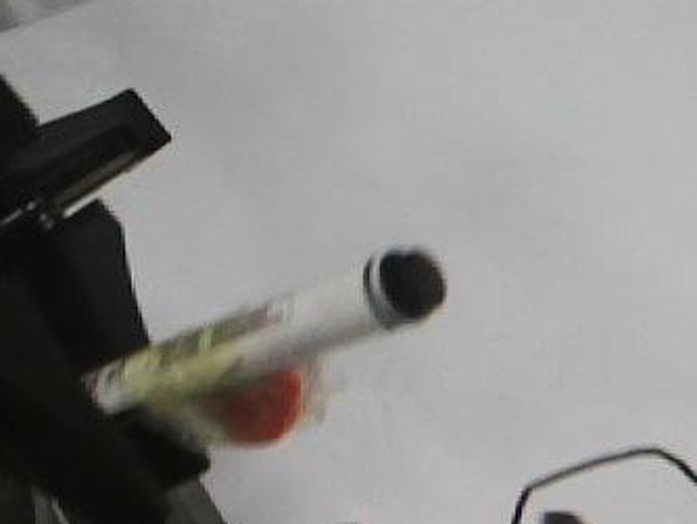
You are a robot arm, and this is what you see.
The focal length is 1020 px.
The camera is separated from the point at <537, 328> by 37.7 centimetres.
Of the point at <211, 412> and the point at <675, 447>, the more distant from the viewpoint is the point at <675, 447>.
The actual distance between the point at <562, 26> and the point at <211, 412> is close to 28.6 centimetres.
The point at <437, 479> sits 36.6 centimetres from the camera.
